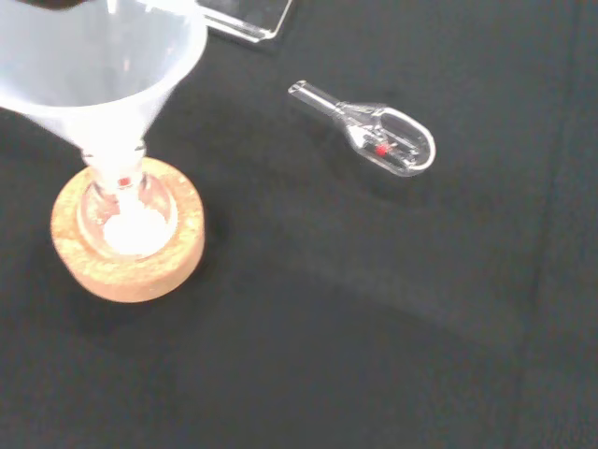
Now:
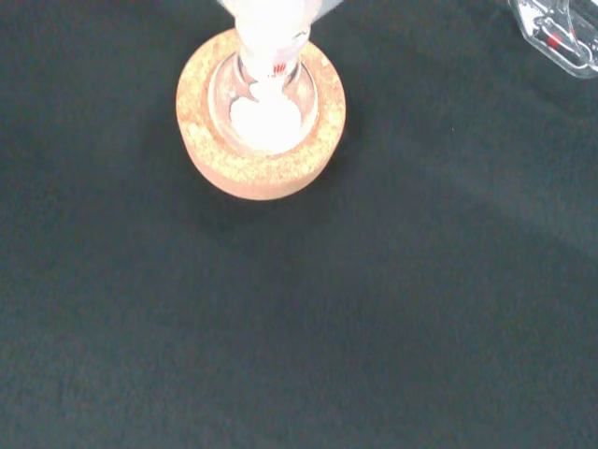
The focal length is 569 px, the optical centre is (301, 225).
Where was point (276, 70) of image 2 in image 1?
[122, 183]
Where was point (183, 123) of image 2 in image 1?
[57, 239]
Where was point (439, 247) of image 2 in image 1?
[304, 328]
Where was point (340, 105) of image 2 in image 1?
[197, 212]
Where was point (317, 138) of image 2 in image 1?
[178, 241]
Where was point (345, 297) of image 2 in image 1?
[220, 384]
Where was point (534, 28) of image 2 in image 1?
[364, 142]
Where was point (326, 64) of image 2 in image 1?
[183, 181]
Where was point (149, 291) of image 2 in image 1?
[29, 399]
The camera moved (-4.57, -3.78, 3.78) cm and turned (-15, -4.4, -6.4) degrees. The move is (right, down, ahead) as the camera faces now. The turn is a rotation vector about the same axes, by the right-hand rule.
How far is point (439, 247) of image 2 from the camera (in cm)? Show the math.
Match in image 1: (304, 328)
Lens distortion: small
Corrected for the turn = (304, 328) rotated by (15, 4.4, 6.4) degrees = (345, 180)
Parallax in x = 345 − 439 = -94 px
Pixels from centre = 345 − 301 = 44 px
Depth = (focal length × move right − pixels from centre × move ahead) ÷ parallax = (569 × (-4.57) − 44 × 3.78) ÷ (-94) = (-2600.33 − 166.32) ÷ (-94) = -2766.65 ÷ (-94) = 29.4 cm
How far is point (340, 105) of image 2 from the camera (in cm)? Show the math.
Match in image 1: (197, 212)
Lens distortion: small
Corrected for the turn = (197, 212) rotated by (15, 4.4, 6.4) degrees = (249, 50)
Parallax in x = 249 − 340 = -91 px
Pixels from centre = 249 − 301 = -52 px
Depth = (focal length × move right − pixels from centre × move ahead) ÷ parallax = (569 × (-4.57) − (-52) × 3.78) ÷ (-91) = (-2600.33 − (-196.56)) ÷ (-91) = -2403.77 ÷ (-91) = 26.4 cm
